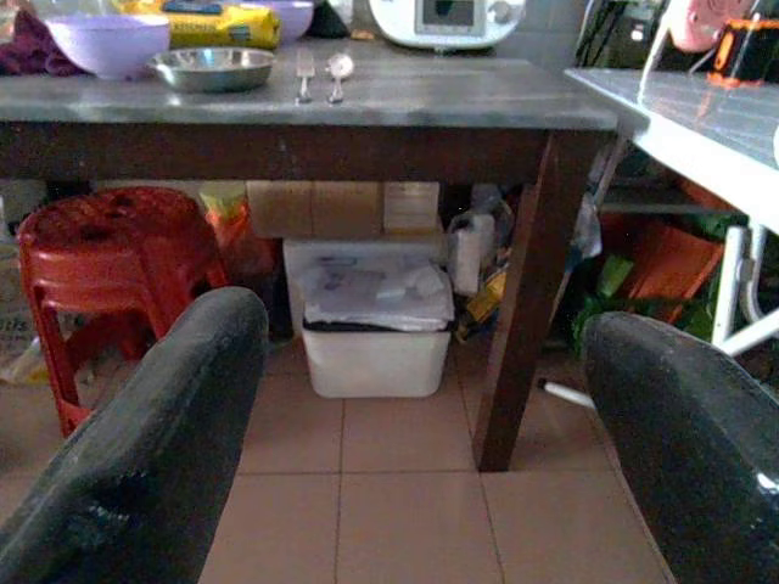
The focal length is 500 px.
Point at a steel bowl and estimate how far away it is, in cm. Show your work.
Pixel: (192, 78)
Endpoints: (153, 69), (270, 69)
Size in pixels = 270 − 153 = 117 px
Actual size ≈ 13.2 cm
Distance from the camera = focal length × actual size ÷ size in pixels = 500 × 13.2 ÷ 117 = 56.4 cm
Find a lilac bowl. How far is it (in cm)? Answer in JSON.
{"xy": [85, 39], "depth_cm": 58.5}
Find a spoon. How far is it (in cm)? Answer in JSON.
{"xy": [338, 63], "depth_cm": 67.4}
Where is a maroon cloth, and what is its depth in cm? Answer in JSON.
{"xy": [31, 54], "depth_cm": 64.9}
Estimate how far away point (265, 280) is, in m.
1.241
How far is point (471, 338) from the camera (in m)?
1.326
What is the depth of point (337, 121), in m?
0.546
